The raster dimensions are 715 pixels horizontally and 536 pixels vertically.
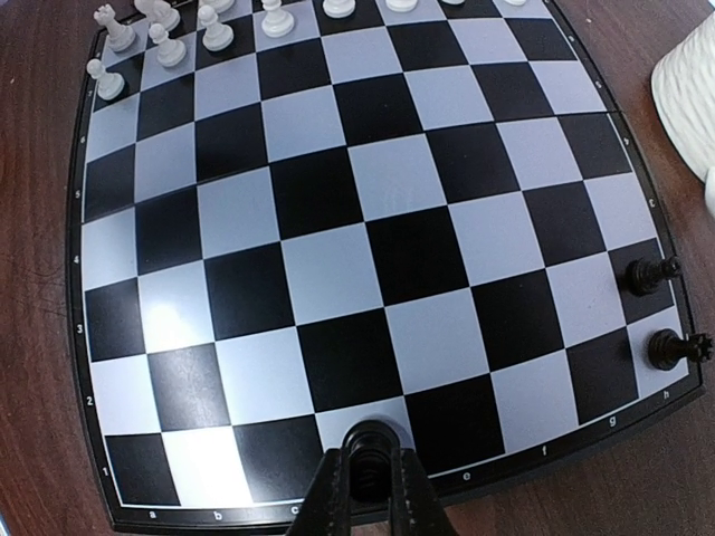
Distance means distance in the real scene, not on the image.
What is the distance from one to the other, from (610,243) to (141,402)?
200 mm

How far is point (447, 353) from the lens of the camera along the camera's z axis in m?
0.13

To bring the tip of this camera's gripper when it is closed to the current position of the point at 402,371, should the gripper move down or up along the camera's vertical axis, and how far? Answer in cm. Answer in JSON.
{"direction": "up", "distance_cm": 1.8}

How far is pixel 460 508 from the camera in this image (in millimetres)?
130

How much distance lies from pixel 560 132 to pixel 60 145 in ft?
0.89

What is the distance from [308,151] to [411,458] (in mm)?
115

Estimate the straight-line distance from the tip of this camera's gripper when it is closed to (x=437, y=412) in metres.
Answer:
0.04

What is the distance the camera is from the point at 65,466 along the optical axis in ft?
0.44

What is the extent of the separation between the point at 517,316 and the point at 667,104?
0.16m

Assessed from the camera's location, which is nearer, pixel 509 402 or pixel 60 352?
pixel 509 402

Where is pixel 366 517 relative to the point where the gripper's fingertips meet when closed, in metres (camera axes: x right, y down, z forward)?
(0.000, 0.037, 0.024)

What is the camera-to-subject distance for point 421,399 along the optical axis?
0.408 ft

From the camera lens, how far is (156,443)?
0.12m

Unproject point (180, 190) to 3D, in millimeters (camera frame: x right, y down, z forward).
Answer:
(-76, -31, 143)

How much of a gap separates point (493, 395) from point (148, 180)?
16.4 centimetres

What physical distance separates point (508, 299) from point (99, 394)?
0.554 ft

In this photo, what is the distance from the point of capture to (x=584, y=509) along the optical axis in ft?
0.41

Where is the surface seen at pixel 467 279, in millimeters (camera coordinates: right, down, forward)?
(37, 5, 132)

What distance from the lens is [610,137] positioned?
14.4 cm

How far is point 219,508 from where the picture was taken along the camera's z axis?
4.61 inches

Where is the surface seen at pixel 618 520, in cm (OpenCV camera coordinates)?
(12.2, 12.3, 12.4)

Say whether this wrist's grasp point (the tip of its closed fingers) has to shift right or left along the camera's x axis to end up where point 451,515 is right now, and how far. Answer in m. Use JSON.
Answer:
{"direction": "right", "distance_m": 0.035}

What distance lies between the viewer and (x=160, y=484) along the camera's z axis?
119mm

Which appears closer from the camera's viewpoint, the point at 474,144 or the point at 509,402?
the point at 509,402
